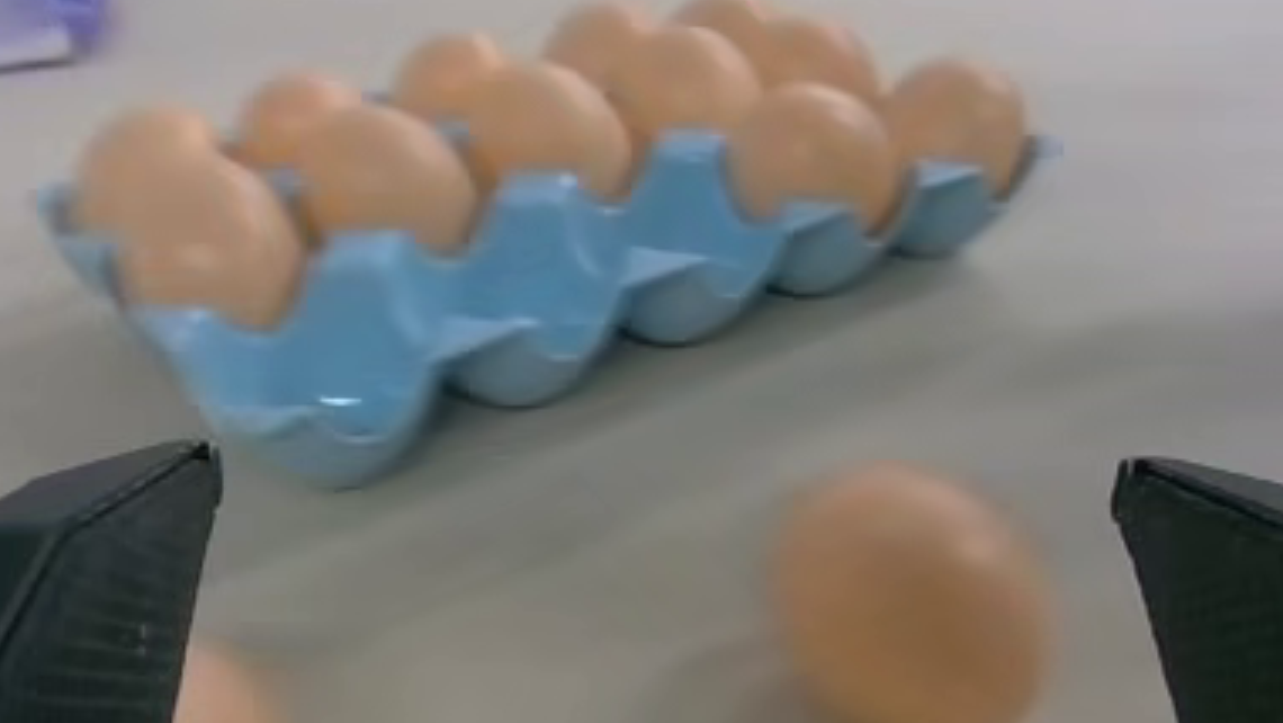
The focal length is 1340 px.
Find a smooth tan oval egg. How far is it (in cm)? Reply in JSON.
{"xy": [950, 109], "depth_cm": 34.8}
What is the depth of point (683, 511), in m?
0.26
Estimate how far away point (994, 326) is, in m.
0.33
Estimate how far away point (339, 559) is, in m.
0.26
